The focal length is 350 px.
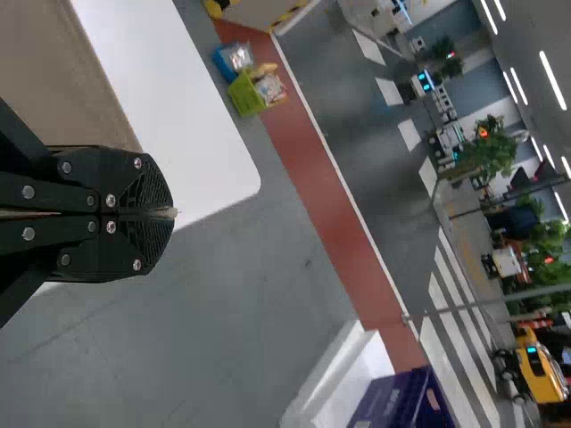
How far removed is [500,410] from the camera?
4897 millimetres

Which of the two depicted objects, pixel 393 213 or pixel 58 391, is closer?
pixel 58 391

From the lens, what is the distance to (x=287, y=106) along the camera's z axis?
110.25 inches

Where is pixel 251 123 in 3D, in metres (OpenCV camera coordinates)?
(-0.246, -0.568, 2.253)

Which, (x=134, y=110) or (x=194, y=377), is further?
(x=194, y=377)

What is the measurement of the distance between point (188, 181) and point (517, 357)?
7136 mm

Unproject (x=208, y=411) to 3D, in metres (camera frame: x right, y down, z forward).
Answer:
(-0.297, 0.732, 1.275)

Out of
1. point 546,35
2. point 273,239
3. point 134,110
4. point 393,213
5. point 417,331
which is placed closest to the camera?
point 134,110

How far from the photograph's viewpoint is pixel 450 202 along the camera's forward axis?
7334 millimetres

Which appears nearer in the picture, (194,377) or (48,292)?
(48,292)

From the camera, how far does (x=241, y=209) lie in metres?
1.852

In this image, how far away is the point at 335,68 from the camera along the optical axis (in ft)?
14.157

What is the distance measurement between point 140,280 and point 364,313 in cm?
179.5

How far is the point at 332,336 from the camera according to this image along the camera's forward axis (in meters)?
2.126

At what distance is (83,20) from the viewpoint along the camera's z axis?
43.2 centimetres

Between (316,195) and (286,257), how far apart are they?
0.746m

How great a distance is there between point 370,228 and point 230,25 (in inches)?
81.89

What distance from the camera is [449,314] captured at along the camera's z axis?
455.0 centimetres

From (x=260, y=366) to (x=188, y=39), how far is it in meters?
1.382

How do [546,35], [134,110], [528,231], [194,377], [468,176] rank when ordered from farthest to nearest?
1. [528,231]
2. [468,176]
3. [546,35]
4. [194,377]
5. [134,110]

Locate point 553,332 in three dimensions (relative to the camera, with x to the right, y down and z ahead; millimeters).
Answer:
(6371, 2913, 8403)

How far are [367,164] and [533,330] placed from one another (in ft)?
23.056

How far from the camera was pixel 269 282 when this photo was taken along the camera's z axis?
1.832 metres
